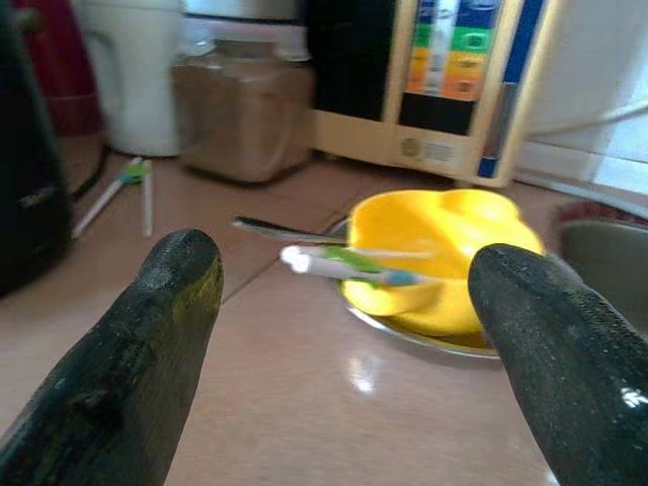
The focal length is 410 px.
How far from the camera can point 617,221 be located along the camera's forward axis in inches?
16.81

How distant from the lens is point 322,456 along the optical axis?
0.582 ft

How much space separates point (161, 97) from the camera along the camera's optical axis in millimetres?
407

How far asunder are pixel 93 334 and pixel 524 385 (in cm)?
7.8

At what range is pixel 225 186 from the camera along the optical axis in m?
0.401

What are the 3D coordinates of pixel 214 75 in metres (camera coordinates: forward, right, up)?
(0.352, -0.099, 0.145)

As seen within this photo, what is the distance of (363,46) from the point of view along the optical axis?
39.0 centimetres

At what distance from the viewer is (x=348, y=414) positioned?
0.195 meters

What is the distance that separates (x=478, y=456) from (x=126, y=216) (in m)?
0.305

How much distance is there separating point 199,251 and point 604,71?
53.2 centimetres

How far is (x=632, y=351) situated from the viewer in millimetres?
60

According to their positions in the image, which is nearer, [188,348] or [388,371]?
[188,348]

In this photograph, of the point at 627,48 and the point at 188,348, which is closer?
the point at 188,348

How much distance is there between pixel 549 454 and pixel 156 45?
434 millimetres

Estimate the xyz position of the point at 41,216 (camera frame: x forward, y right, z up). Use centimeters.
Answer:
(25.3, -17.9, 1.6)

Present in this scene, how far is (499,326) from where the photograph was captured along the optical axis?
0.089 metres

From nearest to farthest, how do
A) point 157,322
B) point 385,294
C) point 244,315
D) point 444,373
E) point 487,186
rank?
1. point 157,322
2. point 385,294
3. point 444,373
4. point 244,315
5. point 487,186

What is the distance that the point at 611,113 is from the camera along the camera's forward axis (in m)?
0.465

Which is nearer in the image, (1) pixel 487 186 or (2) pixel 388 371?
(2) pixel 388 371

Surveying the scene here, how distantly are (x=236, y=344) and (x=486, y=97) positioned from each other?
305 millimetres

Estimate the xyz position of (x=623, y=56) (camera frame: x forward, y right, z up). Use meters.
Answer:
(0.441, 0.321, 0.203)

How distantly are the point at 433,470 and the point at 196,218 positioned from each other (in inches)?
10.19

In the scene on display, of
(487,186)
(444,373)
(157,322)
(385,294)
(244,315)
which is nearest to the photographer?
(157,322)
